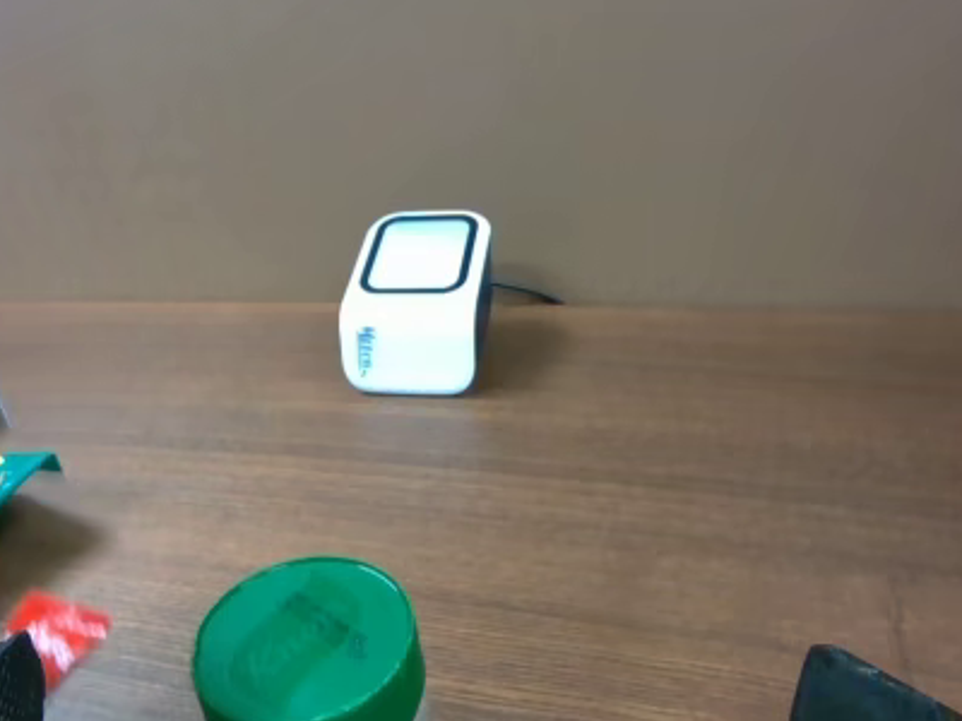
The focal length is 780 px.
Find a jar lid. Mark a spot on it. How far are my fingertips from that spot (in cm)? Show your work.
Where the fingertips would meet: pixel (416, 682), depth ≈ 9.5 cm
Jar lid: pixel (311, 664), depth ≈ 21.4 cm
Ahead = object depth − fingertip depth = 21.4 − 9.5 = 11.9 cm
Right of the fingertips ≈ -2.9 cm
Down from the fingertips ≈ 3.9 cm
Distance = √(ahead² + right² + down²) = √(11.9² + (-2.9)² + 3.9²) = 12.9 cm
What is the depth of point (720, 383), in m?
0.498
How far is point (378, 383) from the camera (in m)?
0.523
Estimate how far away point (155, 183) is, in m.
0.676
